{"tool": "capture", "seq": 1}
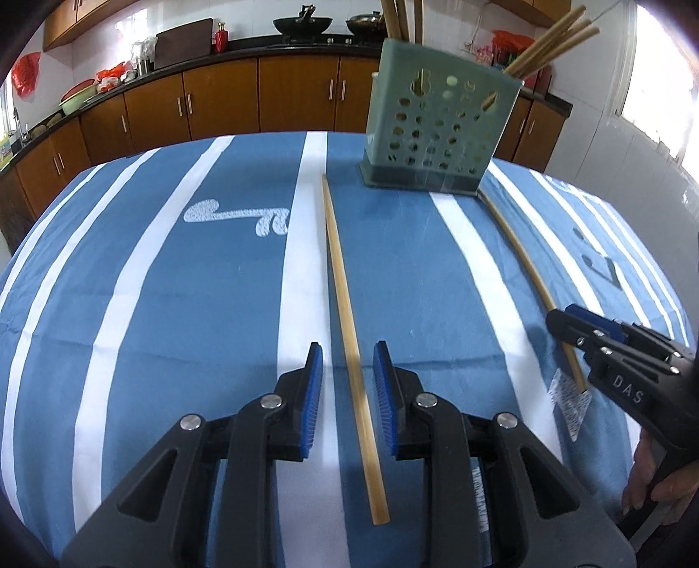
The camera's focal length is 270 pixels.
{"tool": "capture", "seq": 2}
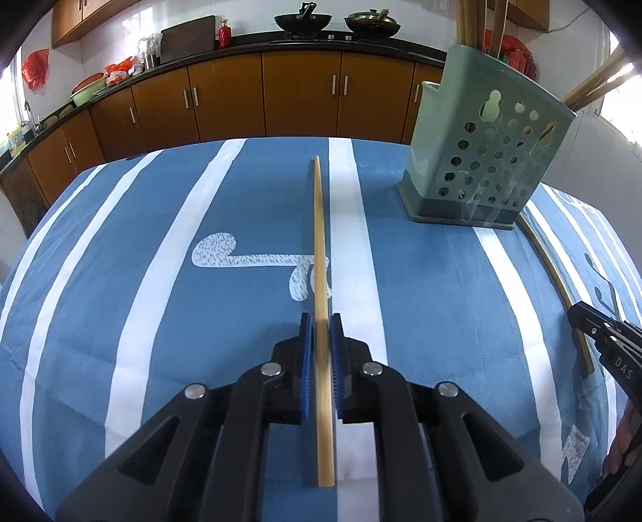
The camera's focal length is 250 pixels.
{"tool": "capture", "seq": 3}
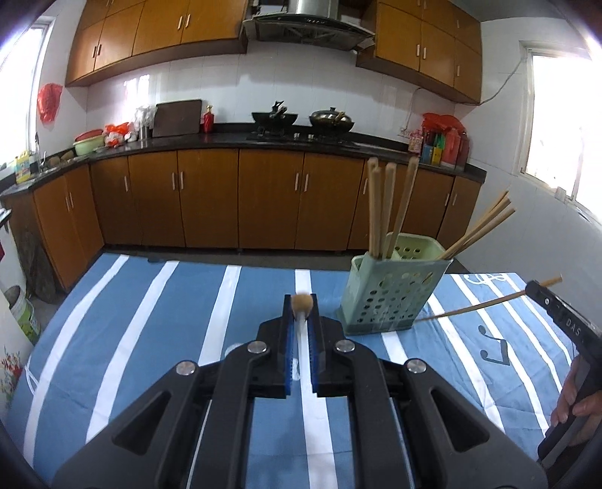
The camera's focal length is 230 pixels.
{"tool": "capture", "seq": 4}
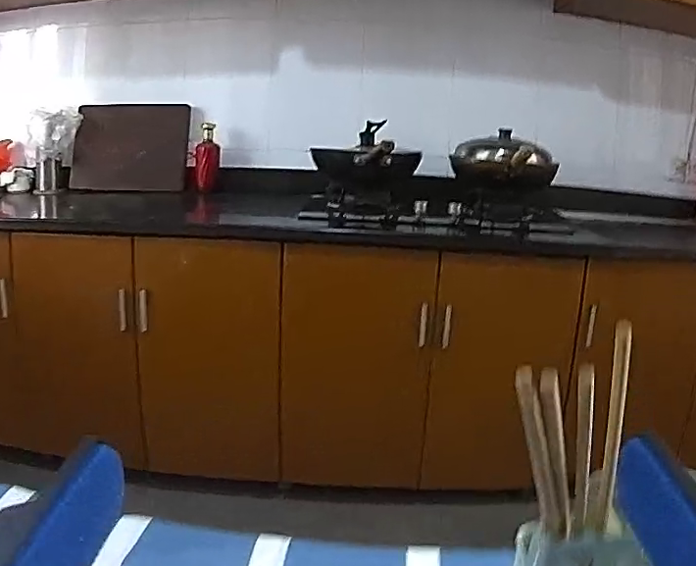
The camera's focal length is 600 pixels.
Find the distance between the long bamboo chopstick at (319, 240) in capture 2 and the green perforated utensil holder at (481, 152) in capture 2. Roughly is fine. 5 inches.
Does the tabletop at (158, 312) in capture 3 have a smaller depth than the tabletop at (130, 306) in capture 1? Nope.
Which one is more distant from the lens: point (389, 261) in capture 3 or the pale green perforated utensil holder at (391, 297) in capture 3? The pale green perforated utensil holder at (391, 297) in capture 3.
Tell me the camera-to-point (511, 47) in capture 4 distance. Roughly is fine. 73 inches.
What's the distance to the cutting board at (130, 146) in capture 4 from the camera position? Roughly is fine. 74 inches.
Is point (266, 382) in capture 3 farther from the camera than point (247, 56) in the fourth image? Nope.
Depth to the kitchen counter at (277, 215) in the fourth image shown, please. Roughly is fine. 61 inches.
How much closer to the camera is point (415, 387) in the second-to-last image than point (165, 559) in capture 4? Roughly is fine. 16 inches.
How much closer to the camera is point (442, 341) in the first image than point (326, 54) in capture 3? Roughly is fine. 48 inches.
